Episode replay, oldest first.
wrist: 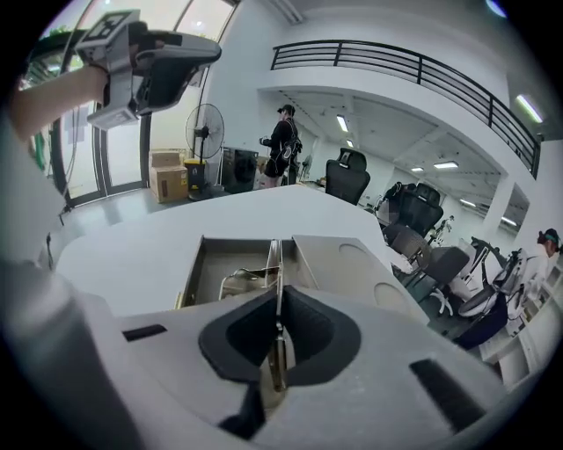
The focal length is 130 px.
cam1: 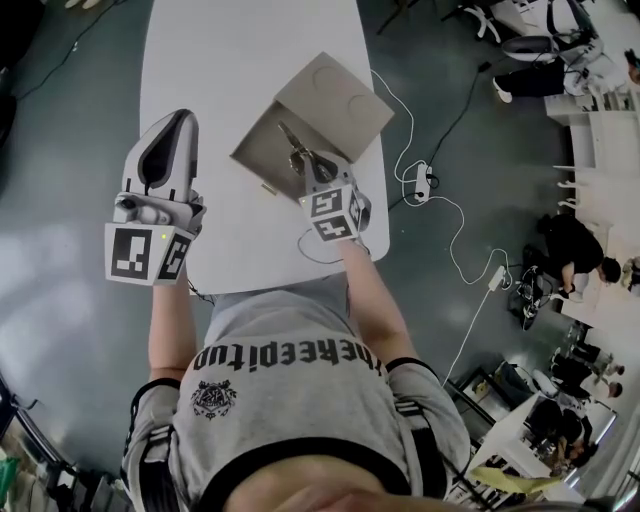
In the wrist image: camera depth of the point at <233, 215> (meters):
0.35
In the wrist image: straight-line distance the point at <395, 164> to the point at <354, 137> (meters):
2.52
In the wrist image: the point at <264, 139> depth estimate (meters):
1.72
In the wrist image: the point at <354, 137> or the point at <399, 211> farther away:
point at <354, 137>
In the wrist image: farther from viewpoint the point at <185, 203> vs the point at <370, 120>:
point at <370, 120>
